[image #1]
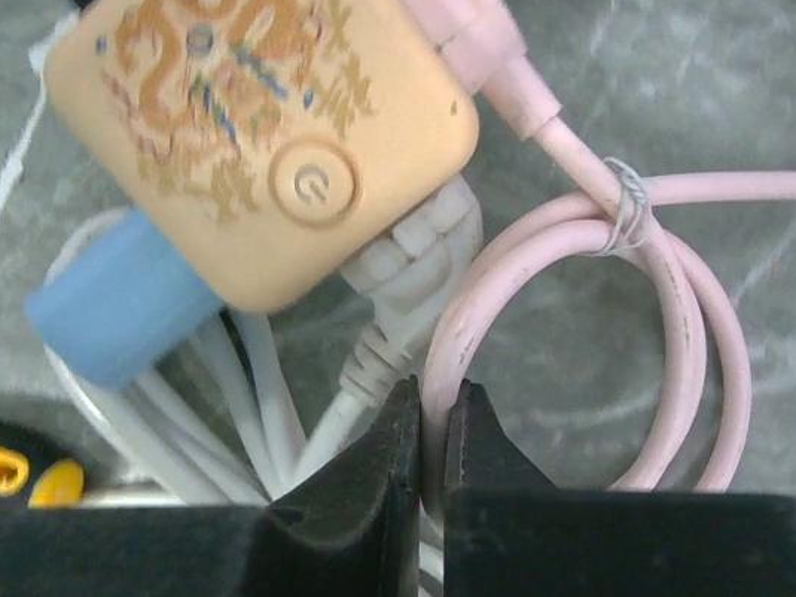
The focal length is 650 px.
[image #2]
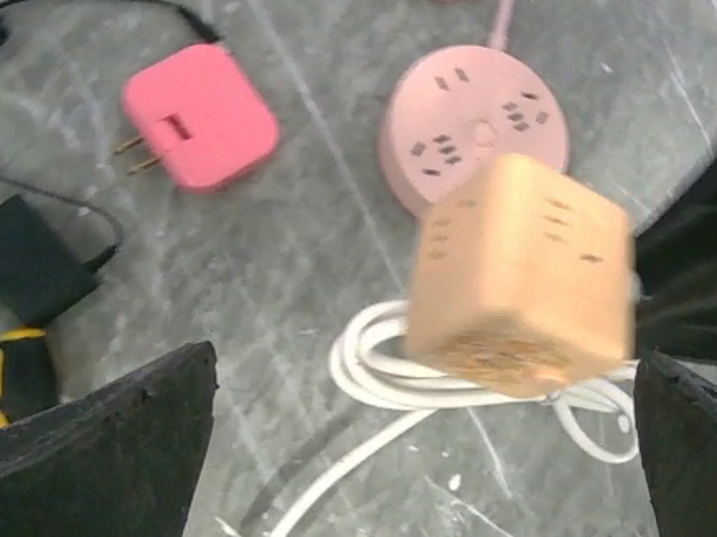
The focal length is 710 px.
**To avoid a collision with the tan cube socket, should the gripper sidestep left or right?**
left

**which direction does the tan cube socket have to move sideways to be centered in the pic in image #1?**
right

